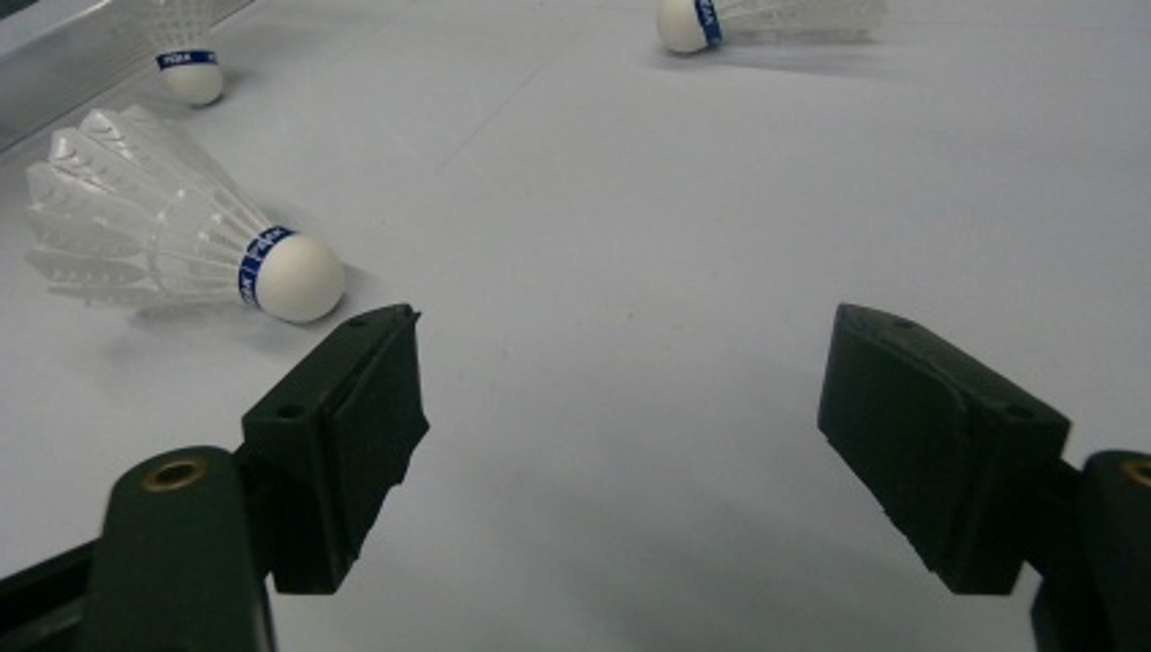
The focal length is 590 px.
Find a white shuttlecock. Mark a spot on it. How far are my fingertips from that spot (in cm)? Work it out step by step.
Where the fingertips would meet: pixel (621, 360), depth ≈ 11.2 cm
White shuttlecock: pixel (153, 234), depth ≈ 16.3 cm
Ahead = object depth - fingertip depth = 16.3 - 11.2 = 5.1 cm
Right of the fingertips ≈ -12.6 cm
Down from the fingertips ≈ -3.2 cm
Distance = sqrt(ahead^2 + right^2 + down^2) = sqrt(5.1^2 + (-12.6)^2 + (-3.2)^2) = 14.0 cm
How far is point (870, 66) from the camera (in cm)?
21.5
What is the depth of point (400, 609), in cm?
12.0
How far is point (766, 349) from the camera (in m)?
0.145
